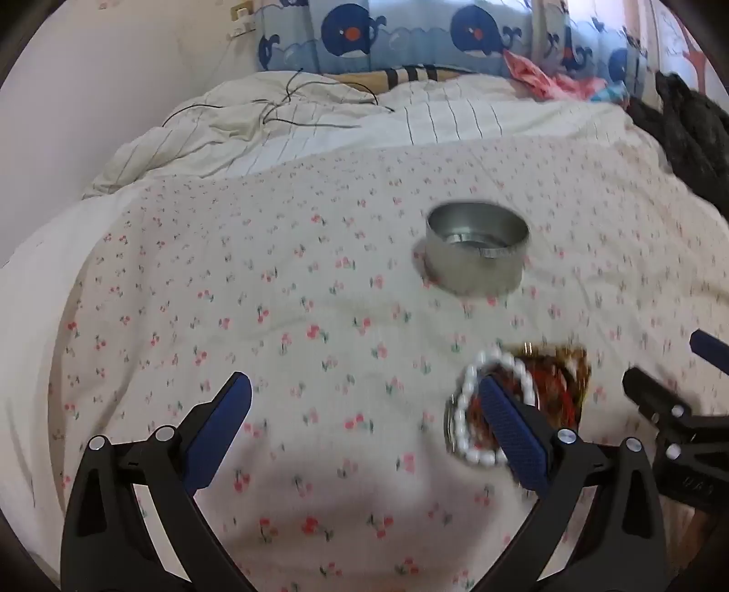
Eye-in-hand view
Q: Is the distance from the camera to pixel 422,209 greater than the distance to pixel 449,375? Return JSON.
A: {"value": true}
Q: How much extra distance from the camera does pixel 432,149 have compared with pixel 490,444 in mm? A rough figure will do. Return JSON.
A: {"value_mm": 270}
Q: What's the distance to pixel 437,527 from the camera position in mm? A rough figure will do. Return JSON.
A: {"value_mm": 116}
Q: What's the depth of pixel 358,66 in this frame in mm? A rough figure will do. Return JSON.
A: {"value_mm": 725}
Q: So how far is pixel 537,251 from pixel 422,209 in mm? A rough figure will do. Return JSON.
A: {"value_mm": 147}
